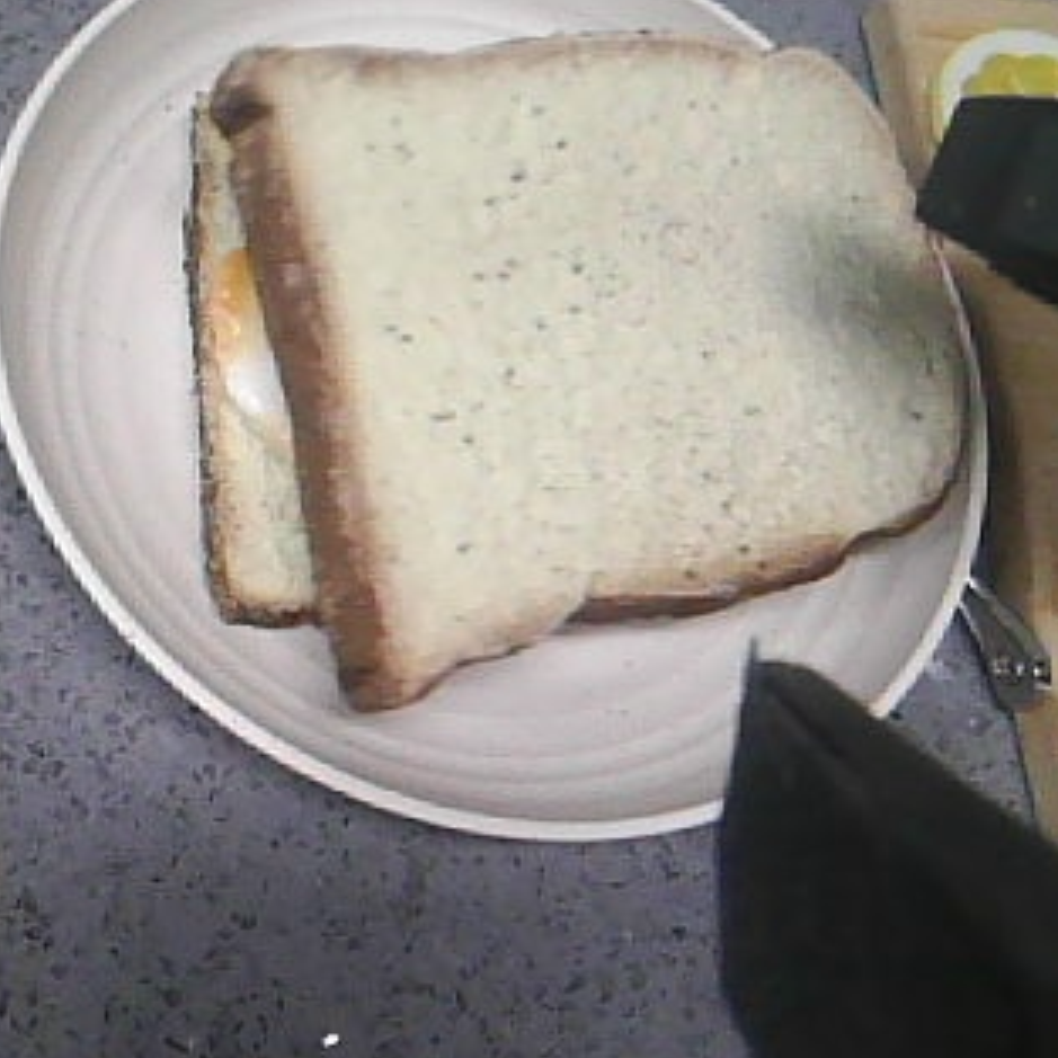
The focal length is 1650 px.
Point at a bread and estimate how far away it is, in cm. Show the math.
Location: (606, 295)
Opposite edges: (532, 42), (672, 613)
Apparent size = √((672 - 532)² + (613 - 42)²) = 588 px
Real size ≈ 11.5 cm
Distance = focal length · real size / apparent size = 1650 · 11.5 / 588 = 32.3 cm
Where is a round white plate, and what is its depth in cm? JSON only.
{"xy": [593, 735], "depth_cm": 30.5}
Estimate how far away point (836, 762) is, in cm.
9.6
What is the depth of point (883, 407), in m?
0.319
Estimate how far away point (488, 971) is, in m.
0.285
